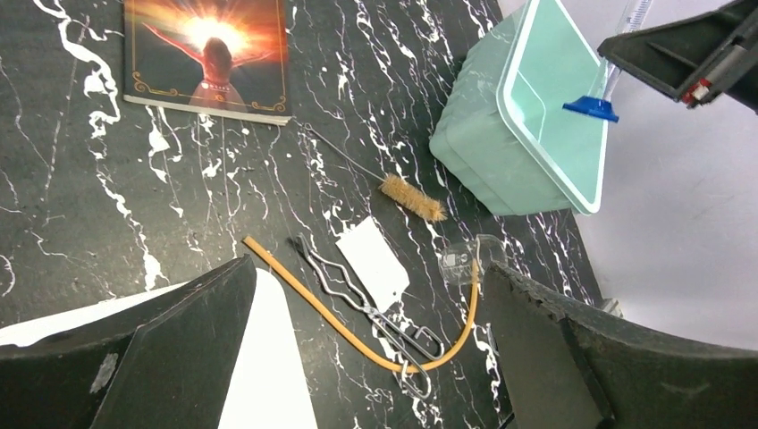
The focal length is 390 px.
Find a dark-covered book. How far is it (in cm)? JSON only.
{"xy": [210, 54], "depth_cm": 36.2}
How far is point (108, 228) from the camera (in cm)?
29.4
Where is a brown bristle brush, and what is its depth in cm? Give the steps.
Pixel: (412, 197)
Edges: (326, 144), (444, 218)
Apparent span = sqrt((444 - 326)**2 + (218 - 144)**2) = 139 px
Actual span ~ 17.3 cm
Depth = focal length * actual span / apparent span = 390 * 17.3 / 139 = 48.5 cm
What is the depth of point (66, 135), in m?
0.289
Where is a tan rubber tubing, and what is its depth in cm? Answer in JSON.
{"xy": [269, 257], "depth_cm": 36.2}
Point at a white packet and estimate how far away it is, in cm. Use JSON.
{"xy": [371, 263], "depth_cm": 43.4}
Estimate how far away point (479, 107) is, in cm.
45.1
